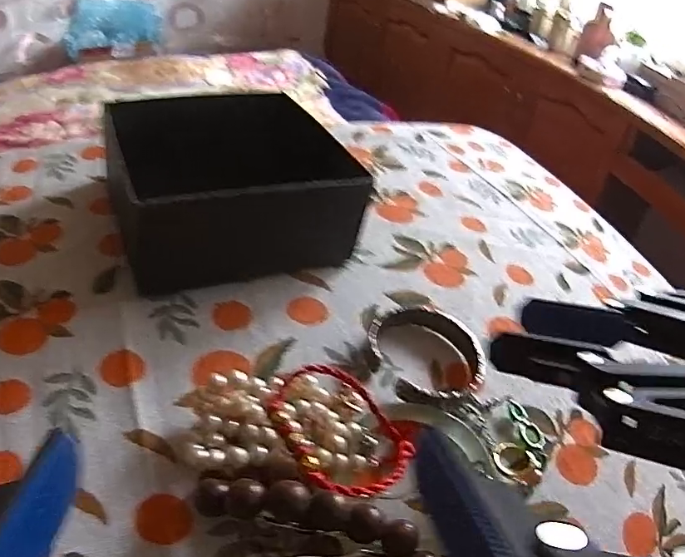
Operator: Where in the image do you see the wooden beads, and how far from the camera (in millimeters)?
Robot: (316,503), 152 millimeters
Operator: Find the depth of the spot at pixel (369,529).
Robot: 152 millimeters
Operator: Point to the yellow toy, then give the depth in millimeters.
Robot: Not in frame
